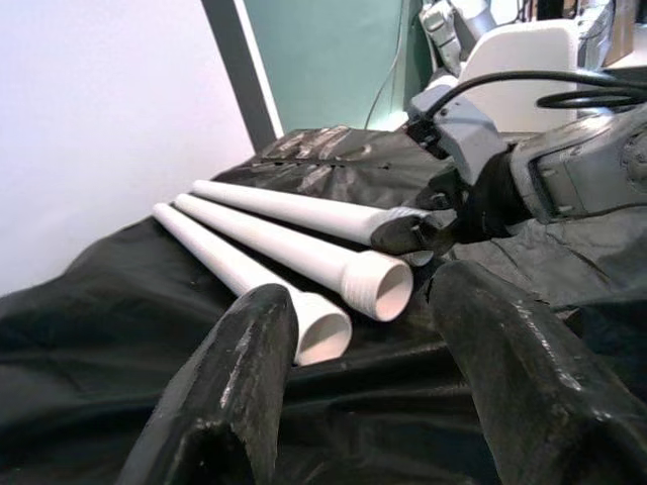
which is deeper the spot at pixel (85, 318) or the spot at pixel (381, 298) the spot at pixel (85, 318)
which is deeper the spot at pixel (230, 317) or the spot at pixel (553, 206) the spot at pixel (553, 206)
which is deeper the spot at pixel (289, 179) or the spot at pixel (531, 441) the spot at pixel (289, 179)
How far does the camera sit from the spot at pixel (94, 206)? 19.9 inches
In the actual world, the spot at pixel (230, 317) is how far from the spot at pixel (531, 441)? 2.1 inches
